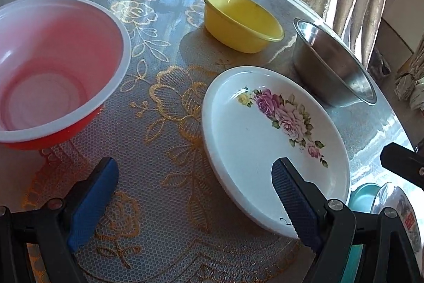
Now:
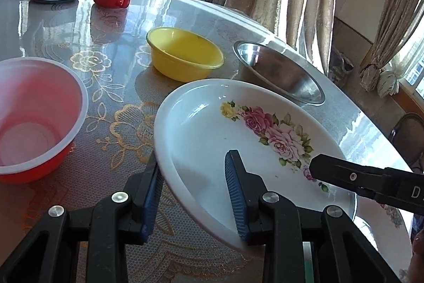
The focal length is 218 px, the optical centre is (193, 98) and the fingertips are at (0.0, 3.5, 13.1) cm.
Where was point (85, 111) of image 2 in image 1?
[126, 65]
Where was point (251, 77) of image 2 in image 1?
[310, 59]
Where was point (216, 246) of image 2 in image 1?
[253, 251]
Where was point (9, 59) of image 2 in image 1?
out of view
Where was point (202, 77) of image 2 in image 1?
[257, 49]
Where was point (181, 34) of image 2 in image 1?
out of view
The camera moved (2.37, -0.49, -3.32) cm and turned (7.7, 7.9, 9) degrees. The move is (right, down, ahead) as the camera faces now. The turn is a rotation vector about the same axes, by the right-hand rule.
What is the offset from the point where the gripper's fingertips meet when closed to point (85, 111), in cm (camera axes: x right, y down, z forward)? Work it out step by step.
Same point in image 1: (126, 65)
Lens distortion: too large to triangulate
Depth ≈ 13.2 cm
Right of the camera ≈ -7.2 cm
Down from the camera ≈ 0.9 cm
From the fingertips = (right, down, depth) - fingertips = (-7.2, 0.9, 13.2) - (0.0, 3.5, 13.1) = (-7.2, -2.6, 0.1) cm
Between the fingers? no
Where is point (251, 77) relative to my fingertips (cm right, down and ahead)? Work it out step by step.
Same point in image 1: (310, 59)
Lens distortion: too large to triangulate
Depth ≈ 29.6 cm
Right of the camera ≈ 8.1 cm
Down from the camera ≈ -2.8 cm
From the fingertips = (right, down, depth) - fingertips = (8.1, -2.8, 29.6) - (0.0, 3.5, 13.1) = (8.1, -6.3, 16.5) cm
Between the fingers? no
